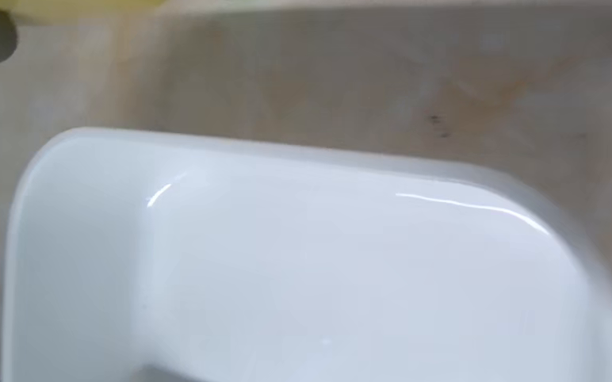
[request] From the camera, how far is the storage box near [25, 295] in cm?
[reply] 23.6
[request] From the camera, how far is the surface at [293, 372] in cm?
[reply] 25.0
[request] From the camera, how far is the surface at [38, 299] in cm?
[reply] 24.2
[request] From the camera, how far is the surface at [166, 223] in cm?
[reply] 28.3
[request] From the camera, how far is the surface at [82, 244] in cm?
[reply] 25.7
